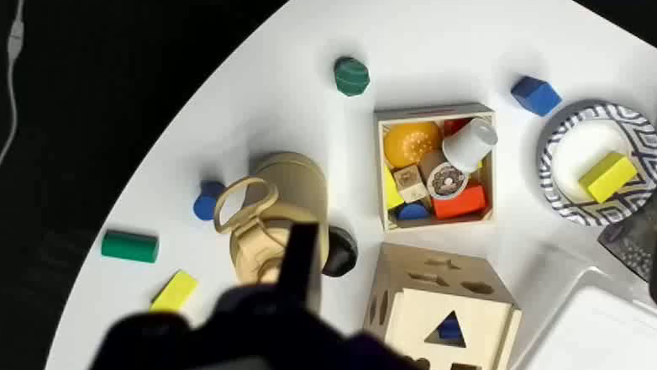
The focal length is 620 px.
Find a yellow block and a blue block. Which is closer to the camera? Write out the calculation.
Yellow block: pixel (612, 171), depth ≈ 75.2 cm
Blue block: pixel (533, 92), depth ≈ 68.2 cm
Depths: 68.2 < 75.2
Closer to the camera: blue block
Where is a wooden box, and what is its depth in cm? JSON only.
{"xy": [387, 117], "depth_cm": 70.3}
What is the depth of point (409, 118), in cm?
68.6
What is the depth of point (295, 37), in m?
0.700
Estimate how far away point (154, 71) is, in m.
1.412
